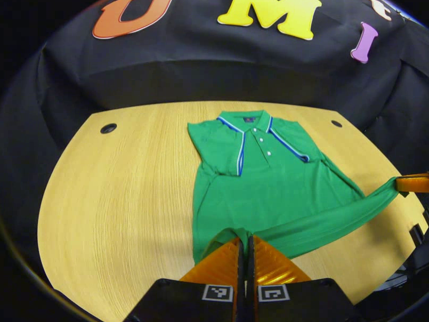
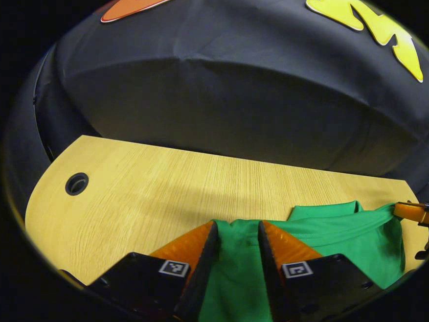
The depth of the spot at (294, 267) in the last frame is 6 cm.
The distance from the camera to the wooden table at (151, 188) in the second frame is 20 cm.
